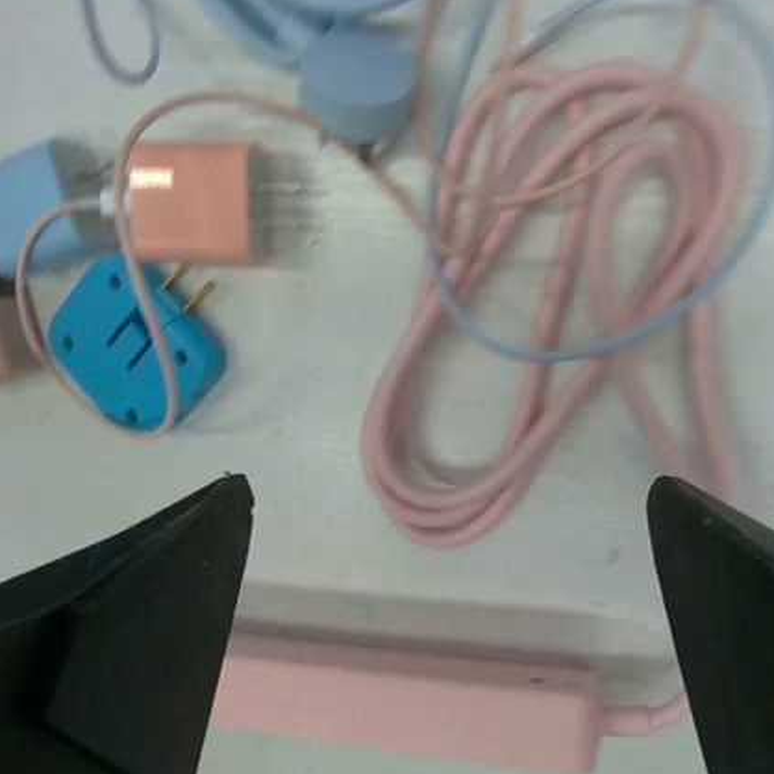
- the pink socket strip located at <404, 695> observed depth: 25 cm.
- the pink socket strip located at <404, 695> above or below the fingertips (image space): Below.
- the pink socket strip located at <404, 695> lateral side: Left.
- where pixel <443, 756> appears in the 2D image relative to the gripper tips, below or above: Below.
